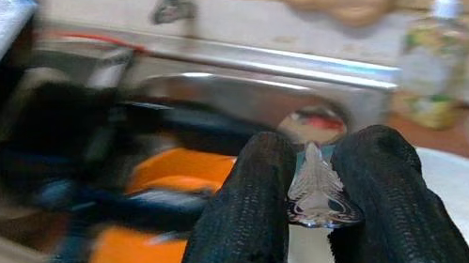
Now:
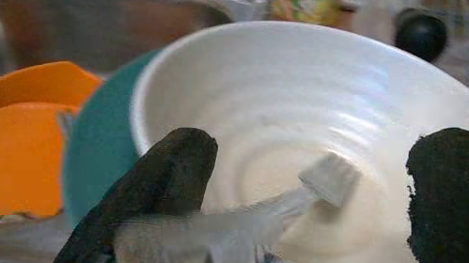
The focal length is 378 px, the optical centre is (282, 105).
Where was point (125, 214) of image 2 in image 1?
on the gripper
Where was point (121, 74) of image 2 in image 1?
hidden
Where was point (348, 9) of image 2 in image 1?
out of view
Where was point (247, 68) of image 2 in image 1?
hidden
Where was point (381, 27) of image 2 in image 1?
out of view
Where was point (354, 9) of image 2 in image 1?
out of view
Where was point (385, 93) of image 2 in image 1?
out of view
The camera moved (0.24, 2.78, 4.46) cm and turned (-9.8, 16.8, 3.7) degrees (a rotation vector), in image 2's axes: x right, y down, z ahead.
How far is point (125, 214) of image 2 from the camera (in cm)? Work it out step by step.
Match in image 1: it moves with the camera, so can't triangulate
Estimated depth ≈ 6.5 cm
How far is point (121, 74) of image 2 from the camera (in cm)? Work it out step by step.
Match in image 1: hidden, so can't triangulate
Estimated depth ≈ 21.2 cm
